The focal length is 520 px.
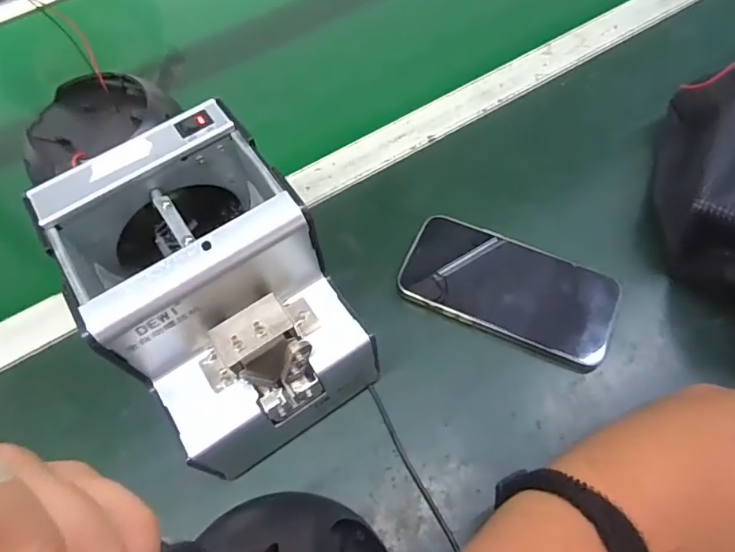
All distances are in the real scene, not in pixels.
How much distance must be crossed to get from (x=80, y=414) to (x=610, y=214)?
0.452m

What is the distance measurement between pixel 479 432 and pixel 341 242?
0.610ft

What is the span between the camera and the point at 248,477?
0.355 meters

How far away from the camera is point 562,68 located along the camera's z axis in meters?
0.521

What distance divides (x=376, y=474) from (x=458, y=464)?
2.20 inches

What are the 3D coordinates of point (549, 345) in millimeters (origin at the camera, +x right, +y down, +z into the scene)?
(135, 52, 388)

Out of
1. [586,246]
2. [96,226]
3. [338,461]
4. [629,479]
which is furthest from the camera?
[586,246]

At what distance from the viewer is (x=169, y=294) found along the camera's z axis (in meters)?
0.268

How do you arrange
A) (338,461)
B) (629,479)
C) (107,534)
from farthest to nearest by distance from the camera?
(338,461), (629,479), (107,534)

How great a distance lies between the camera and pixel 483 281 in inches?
16.21

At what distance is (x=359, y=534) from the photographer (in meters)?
0.272

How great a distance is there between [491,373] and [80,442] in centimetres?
30.5

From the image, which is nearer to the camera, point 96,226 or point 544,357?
point 96,226

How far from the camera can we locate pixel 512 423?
364 millimetres

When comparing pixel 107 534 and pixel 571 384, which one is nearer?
pixel 107 534

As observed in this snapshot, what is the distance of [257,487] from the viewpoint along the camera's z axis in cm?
35.1

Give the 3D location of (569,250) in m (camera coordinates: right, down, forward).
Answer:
(0.166, -0.021, 0.430)

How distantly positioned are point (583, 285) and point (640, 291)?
0.045 metres

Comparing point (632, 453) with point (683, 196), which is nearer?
point (632, 453)

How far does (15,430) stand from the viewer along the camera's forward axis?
15.43 inches

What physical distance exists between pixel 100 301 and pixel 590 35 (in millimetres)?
534

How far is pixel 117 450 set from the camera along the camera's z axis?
0.375 metres

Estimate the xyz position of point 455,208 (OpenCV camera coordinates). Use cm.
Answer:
(7.6, -5.8, 45.3)
